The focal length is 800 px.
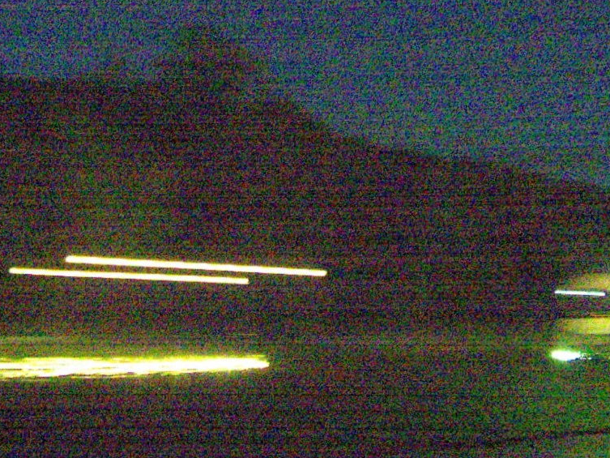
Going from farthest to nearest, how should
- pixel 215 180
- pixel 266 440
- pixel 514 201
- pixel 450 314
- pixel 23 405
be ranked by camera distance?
pixel 514 201 → pixel 215 180 → pixel 450 314 → pixel 266 440 → pixel 23 405

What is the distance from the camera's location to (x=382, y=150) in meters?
75.2

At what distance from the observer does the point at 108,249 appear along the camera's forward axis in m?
28.3

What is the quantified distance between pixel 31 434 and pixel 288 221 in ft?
127

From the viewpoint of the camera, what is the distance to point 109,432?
3359 mm

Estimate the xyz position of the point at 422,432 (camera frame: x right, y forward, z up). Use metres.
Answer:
(0.63, 4.57, -1.08)

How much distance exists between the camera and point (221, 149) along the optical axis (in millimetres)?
40792

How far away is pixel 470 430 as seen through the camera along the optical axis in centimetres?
474

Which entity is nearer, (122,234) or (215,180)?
(122,234)

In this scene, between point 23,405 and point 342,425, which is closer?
point 23,405

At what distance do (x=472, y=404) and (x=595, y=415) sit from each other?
3.92ft

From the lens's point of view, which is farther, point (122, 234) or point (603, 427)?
point (122, 234)

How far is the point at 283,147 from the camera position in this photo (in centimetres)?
4048

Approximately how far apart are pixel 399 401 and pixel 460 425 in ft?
1.16

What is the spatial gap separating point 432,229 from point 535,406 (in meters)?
46.2

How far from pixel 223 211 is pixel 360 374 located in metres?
34.1

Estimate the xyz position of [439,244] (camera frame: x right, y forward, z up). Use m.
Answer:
(6.59, 43.40, -0.86)

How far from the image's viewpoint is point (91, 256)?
1090 inches

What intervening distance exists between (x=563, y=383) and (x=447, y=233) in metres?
42.6

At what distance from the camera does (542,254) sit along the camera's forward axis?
53.2m

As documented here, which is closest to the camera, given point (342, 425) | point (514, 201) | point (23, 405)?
point (23, 405)

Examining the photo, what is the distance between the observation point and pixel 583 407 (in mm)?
5494

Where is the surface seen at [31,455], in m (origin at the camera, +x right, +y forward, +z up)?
(-1.07, 2.97, -0.86)
